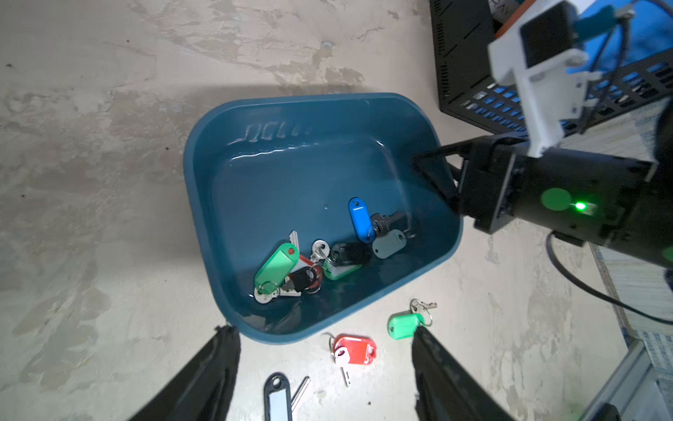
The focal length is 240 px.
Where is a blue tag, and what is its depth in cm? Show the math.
Location: (361, 218)
Endpoints: (354, 197), (368, 242)
Span in pixels = sqrt((368 - 354)**2 + (242 - 197)**2) = 47 px
Actual span ~ 4.9 cm
Distance = focal length * actual span / span in pixels = 240 * 4.9 / 47 = 25.0 cm
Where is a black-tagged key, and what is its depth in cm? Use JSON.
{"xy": [347, 253], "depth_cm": 24.2}
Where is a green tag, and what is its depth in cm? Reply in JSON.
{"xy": [403, 325], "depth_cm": 25.9}
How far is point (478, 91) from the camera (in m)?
0.332
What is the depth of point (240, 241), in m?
0.210
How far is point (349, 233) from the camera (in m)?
0.256
